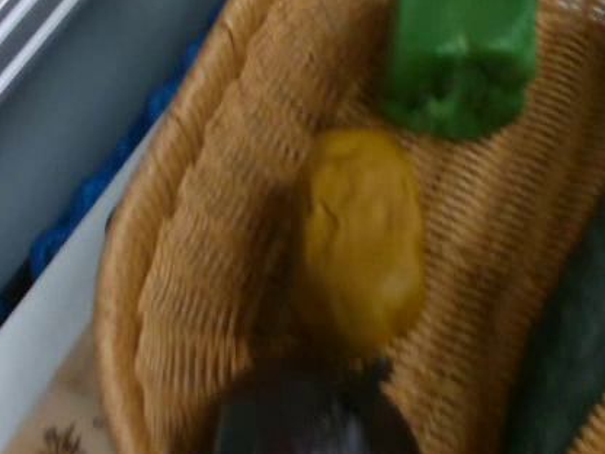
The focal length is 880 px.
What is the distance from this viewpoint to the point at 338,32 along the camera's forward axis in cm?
41.7

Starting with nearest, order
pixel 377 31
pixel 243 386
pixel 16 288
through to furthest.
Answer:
pixel 243 386
pixel 377 31
pixel 16 288

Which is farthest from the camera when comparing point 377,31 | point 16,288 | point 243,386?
point 16,288

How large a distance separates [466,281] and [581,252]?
0.062 metres

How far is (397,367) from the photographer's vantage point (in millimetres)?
359

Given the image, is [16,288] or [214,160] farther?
[16,288]

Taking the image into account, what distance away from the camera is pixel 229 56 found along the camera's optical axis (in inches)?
14.76

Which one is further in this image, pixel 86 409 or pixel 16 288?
pixel 16 288

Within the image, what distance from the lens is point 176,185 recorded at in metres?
0.351

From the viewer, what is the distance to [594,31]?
0.424 m

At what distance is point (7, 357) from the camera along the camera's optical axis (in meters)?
0.392

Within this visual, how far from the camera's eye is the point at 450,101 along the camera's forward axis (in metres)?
0.383

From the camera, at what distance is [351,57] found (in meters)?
0.418

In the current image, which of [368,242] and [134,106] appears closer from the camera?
[368,242]

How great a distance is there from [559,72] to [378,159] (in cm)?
13.2

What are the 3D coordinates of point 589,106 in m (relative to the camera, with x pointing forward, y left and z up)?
(0.409, -0.132, 0.055)

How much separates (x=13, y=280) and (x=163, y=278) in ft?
1.339

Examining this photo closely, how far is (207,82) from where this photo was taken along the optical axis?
14.29 inches

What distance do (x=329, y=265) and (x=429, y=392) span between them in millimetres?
77

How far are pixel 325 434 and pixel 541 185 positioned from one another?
17.2 cm

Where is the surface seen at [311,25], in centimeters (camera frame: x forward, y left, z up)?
(41.0, -0.4, 9.3)

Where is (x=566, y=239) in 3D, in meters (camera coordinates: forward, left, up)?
(0.377, -0.113, -0.005)

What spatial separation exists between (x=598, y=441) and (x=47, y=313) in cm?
24.3
